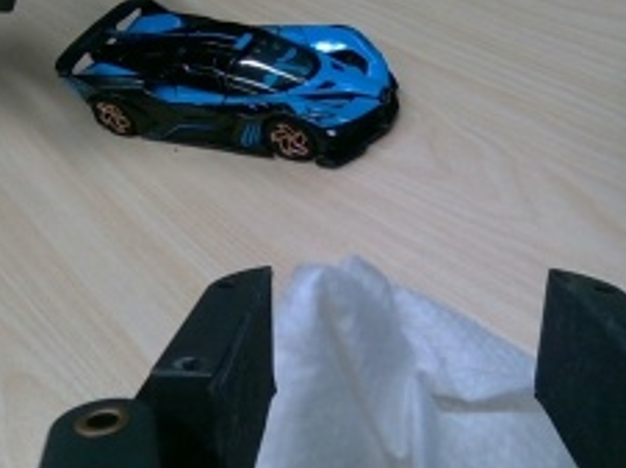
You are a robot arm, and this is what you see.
what length is the car seen at (281, 92)
My estimate is 0.154 metres.
